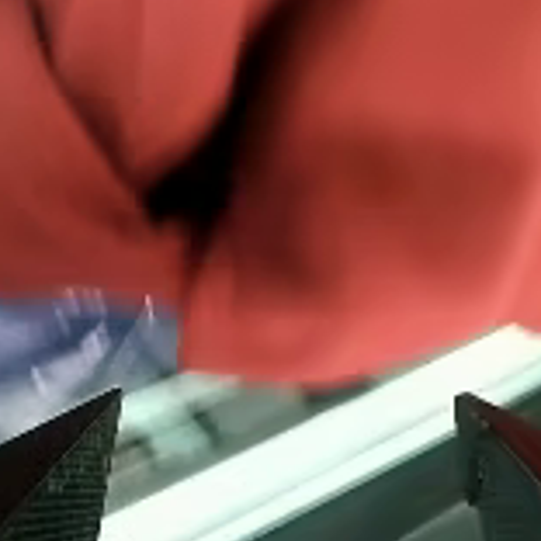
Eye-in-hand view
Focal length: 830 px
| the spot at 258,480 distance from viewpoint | 0.322 meters |
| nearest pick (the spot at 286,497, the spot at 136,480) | the spot at 136,480 |
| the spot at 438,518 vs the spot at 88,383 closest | the spot at 88,383 |
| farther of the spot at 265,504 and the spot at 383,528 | the spot at 383,528 |
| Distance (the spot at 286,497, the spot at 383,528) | 0.072 meters |
